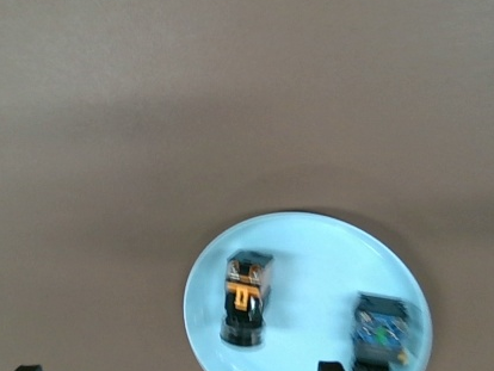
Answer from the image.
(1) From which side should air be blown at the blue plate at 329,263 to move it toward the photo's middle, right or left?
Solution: right
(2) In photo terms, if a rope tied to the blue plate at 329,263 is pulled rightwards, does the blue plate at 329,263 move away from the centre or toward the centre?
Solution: away from the centre
